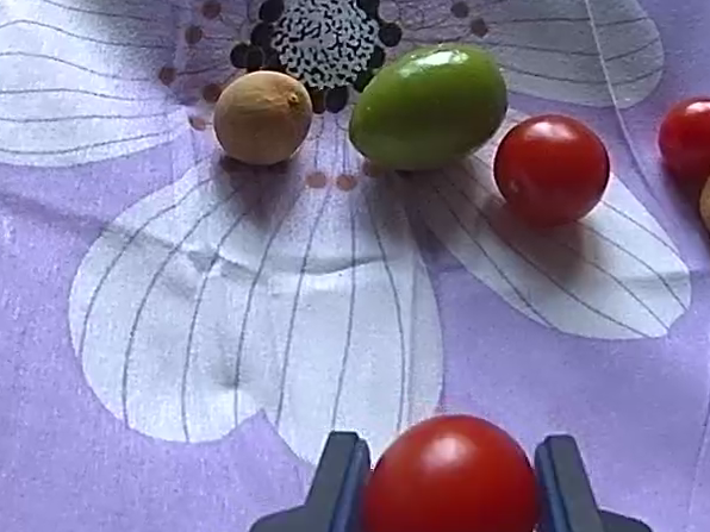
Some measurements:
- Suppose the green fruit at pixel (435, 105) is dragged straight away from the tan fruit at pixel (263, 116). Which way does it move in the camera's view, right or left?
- Right.
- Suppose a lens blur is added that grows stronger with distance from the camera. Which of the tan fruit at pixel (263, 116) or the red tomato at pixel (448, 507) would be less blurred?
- The red tomato.
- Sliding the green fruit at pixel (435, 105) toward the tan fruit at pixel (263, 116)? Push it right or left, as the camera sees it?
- Left.
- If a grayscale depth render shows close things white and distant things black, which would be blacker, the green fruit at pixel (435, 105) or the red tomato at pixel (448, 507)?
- The green fruit.
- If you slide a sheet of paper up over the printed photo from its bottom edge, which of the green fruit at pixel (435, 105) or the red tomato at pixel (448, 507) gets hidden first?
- The red tomato.
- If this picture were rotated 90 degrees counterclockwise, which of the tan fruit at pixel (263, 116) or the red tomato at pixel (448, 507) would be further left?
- The tan fruit.
